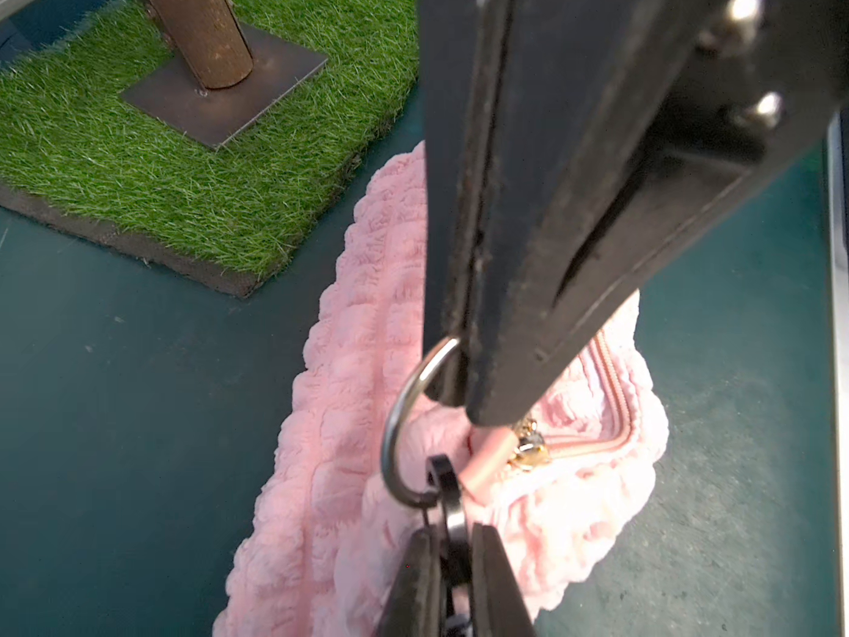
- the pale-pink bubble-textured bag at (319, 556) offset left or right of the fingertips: 4.1cm left
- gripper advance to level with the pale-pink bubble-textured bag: 1.1cm
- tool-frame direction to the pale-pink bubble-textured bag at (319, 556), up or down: down
